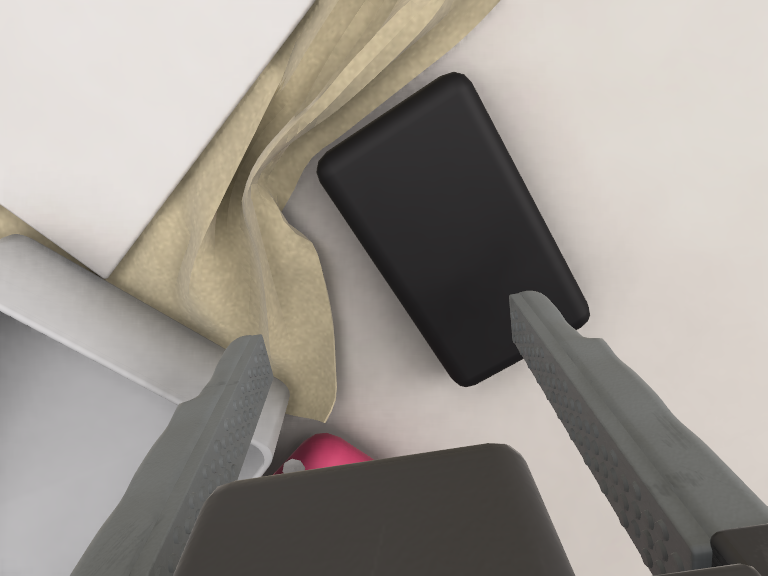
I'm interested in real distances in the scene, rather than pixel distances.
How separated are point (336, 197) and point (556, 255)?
0.091 meters

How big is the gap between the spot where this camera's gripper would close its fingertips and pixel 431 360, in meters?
0.082

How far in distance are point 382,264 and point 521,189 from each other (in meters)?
0.061

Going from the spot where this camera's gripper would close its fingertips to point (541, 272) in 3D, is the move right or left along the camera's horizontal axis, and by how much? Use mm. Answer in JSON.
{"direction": "right", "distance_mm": 62}

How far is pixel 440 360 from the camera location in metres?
0.222

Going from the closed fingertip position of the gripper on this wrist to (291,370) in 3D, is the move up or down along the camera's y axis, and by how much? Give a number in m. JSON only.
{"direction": "down", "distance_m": 0.023}

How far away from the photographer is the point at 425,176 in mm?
190

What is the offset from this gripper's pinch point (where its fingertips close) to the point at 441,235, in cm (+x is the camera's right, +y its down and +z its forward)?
(2.1, -3.7, 3.0)

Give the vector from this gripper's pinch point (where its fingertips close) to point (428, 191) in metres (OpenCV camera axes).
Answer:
(0.015, -0.053, 0.024)

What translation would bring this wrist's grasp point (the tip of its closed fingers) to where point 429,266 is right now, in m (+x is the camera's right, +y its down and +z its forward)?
(0.017, -0.025, 0.035)

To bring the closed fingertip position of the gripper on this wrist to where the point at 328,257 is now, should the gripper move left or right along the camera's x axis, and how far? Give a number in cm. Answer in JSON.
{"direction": "left", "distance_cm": 2.6}

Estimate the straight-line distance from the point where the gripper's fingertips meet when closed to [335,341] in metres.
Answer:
0.076

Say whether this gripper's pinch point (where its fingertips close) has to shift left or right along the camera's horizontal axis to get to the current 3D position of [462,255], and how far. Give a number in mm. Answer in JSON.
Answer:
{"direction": "right", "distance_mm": 30}

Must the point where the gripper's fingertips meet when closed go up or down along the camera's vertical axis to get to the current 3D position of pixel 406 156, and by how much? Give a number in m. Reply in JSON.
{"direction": "up", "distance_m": 0.065}

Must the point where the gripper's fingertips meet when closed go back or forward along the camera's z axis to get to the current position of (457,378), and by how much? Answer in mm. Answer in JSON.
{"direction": "forward", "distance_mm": 55}

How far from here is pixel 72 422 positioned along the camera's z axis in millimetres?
247

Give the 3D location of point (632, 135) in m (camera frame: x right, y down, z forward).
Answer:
(0.103, -0.063, 0.210)

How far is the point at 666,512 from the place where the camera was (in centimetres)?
7.6

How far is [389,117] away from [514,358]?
11.3 cm

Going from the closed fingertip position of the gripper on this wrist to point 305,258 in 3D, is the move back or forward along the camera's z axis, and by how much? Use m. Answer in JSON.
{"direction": "forward", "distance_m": 0.048}
